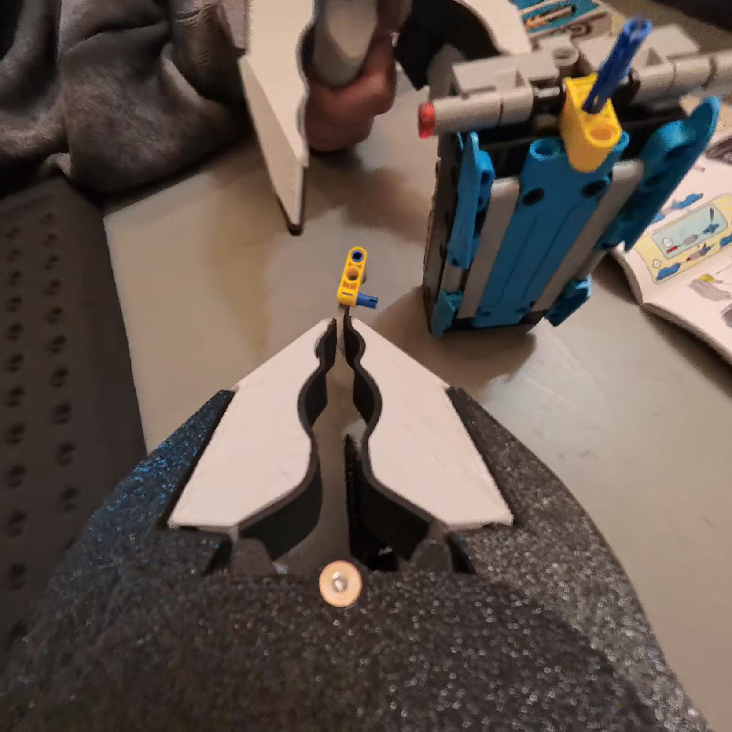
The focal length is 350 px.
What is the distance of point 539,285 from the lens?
14.3 cm

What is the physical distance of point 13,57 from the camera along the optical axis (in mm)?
210

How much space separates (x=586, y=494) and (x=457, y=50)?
20.6 cm

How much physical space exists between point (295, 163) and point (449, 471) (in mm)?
118

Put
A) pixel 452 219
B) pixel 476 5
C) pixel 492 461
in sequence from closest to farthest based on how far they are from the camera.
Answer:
pixel 492 461
pixel 452 219
pixel 476 5

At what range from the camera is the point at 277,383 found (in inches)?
3.79

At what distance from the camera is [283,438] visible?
8.0 cm

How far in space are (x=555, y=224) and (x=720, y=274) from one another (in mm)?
133

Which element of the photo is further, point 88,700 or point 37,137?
point 37,137

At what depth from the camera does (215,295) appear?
0.697 ft

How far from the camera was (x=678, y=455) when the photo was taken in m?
0.160

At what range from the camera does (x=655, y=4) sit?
289 millimetres

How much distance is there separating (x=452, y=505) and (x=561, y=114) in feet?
0.323

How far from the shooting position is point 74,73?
207 mm

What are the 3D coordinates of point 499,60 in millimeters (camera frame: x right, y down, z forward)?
(35, -81, 94)

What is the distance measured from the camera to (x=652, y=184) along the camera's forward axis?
0.103m

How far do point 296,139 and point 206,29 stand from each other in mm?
162

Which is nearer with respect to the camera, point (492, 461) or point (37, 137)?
point (492, 461)

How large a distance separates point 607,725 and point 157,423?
0.644ft

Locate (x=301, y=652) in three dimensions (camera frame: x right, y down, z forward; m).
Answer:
(-0.008, 0.036, 0.045)

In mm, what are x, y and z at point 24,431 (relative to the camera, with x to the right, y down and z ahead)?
(-166, 32, 163)

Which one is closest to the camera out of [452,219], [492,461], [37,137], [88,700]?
[88,700]

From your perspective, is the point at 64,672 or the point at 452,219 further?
the point at 452,219
